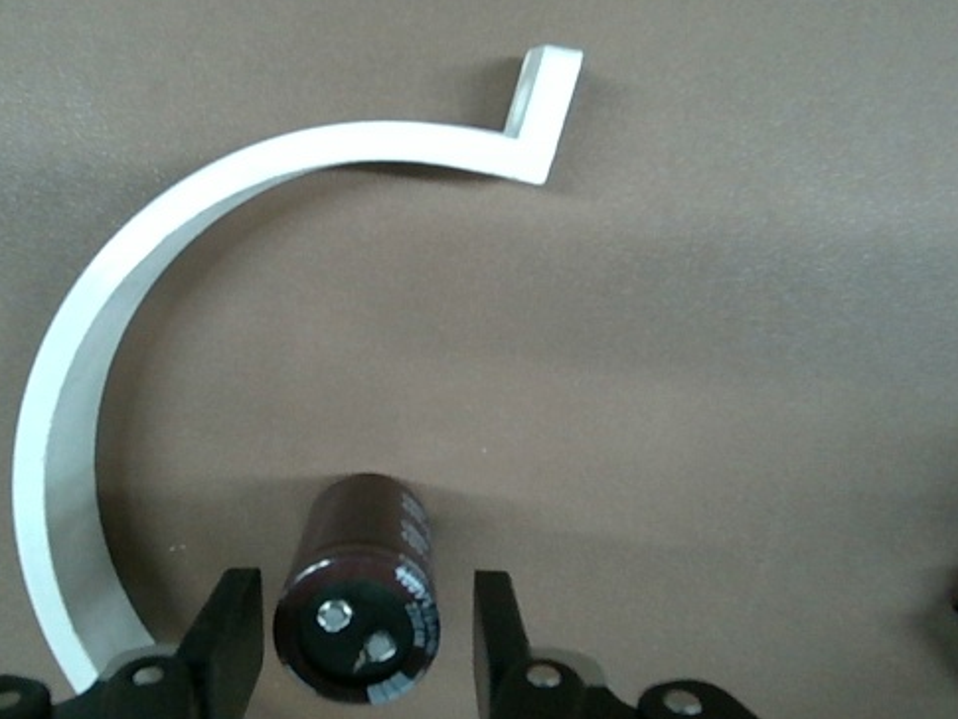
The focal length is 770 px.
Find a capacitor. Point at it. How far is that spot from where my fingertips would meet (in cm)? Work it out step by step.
Where the fingertips would meet: pixel (365, 639), depth ≈ 16.4 cm
Capacitor: pixel (358, 613), depth ≈ 13.5 cm
Forward = object depth − fingertip depth = 13.5 − 16.4 = -2.9 cm
Right of the fingertips ≈ 0.1 cm
Down from the fingertips ≈ -1.6 cm
Straight-line distance = √(forward² + right² + down²) = √((-2.9)² + 0.1² + (-1.6)²) = 3.3 cm
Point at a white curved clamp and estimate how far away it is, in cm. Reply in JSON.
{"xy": [117, 287], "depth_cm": 14.5}
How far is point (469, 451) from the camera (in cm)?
17.6
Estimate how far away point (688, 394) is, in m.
0.174
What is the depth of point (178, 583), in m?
0.180
